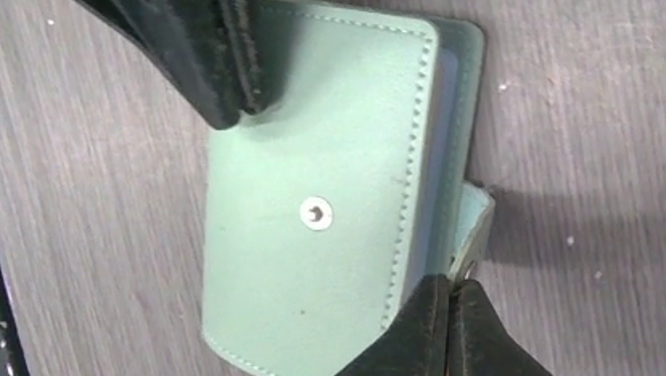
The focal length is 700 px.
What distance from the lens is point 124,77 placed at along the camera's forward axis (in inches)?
9.72

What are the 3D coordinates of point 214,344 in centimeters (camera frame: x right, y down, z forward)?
(-3.3, 4.6, 21.1)

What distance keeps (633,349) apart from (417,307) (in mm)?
88

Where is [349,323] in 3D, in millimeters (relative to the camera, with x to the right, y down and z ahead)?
(5, 36, 183)

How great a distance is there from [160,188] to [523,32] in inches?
5.30

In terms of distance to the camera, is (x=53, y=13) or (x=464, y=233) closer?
(x=464, y=233)

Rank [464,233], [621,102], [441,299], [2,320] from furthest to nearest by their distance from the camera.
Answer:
1. [2,320]
2. [464,233]
3. [621,102]
4. [441,299]

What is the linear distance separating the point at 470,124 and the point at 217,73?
6.5cm

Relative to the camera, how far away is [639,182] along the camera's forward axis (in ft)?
0.546

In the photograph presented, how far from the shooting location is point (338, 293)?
0.184 meters

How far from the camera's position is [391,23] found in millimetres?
168

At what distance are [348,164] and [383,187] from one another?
0.011 meters

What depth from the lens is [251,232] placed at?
0.196 metres

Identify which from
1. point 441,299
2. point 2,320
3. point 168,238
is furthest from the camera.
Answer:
point 2,320

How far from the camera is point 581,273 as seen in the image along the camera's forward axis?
17.8 cm

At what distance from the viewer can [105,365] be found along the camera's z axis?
0.279 meters

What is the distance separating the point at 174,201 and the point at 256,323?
6.5 cm

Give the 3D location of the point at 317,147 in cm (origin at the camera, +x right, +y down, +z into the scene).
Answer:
(-0.3, -1.0, 18.1)

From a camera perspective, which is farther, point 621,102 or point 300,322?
point 300,322

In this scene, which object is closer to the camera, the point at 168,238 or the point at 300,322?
the point at 300,322

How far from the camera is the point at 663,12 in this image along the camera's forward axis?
0.157 m

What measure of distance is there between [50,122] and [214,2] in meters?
0.135

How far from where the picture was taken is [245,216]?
0.197m
